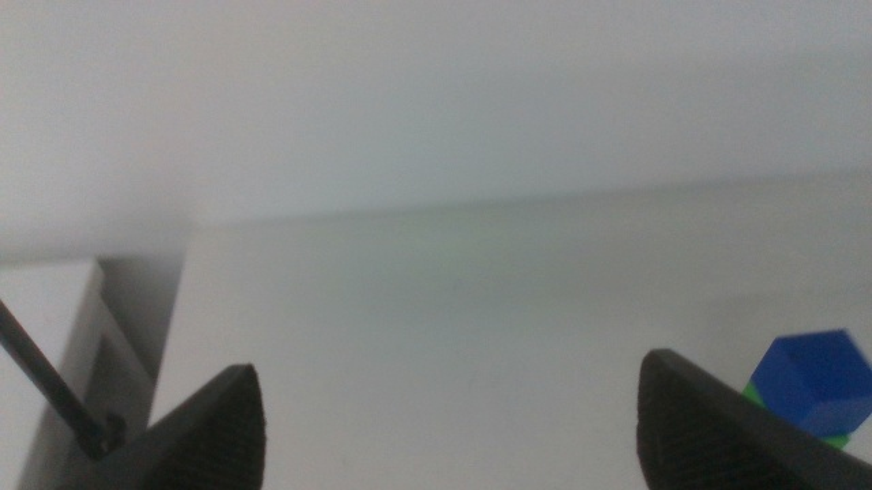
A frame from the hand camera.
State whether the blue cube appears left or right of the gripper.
Right!

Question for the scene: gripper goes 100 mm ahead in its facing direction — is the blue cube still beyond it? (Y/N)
Y

